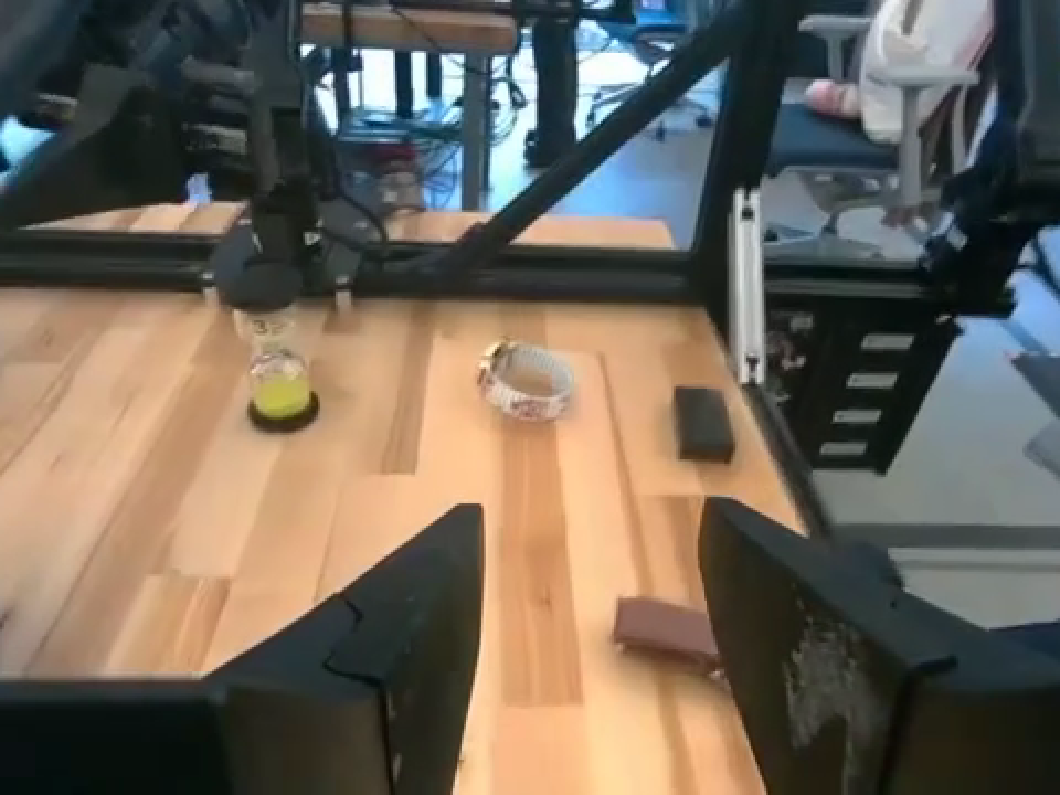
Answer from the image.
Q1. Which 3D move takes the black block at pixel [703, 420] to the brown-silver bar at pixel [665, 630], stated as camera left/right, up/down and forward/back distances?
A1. 2.0 inches to the left; 3.8 inches down; 5.5 inches back.

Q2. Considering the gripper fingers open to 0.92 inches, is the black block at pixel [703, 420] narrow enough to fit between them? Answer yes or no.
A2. No.

